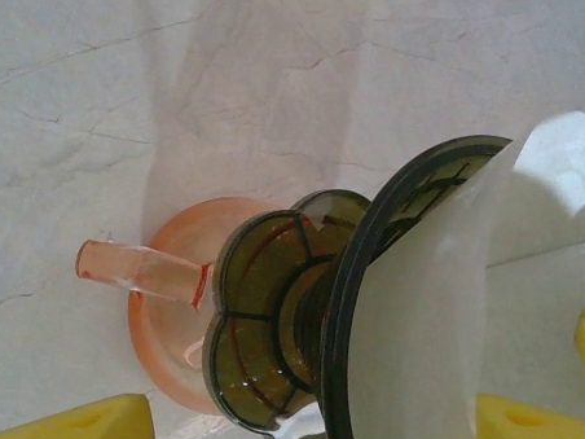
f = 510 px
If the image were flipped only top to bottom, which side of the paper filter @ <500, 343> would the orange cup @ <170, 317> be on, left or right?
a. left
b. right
a.
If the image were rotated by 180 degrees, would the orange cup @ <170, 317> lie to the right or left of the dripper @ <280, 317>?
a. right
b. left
a.
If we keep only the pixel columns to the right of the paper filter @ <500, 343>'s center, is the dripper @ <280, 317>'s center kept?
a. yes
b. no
b.
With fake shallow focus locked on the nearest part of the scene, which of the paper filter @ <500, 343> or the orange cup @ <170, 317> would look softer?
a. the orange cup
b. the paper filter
a.
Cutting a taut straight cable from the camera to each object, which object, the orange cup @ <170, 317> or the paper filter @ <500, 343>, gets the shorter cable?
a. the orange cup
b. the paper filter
b.
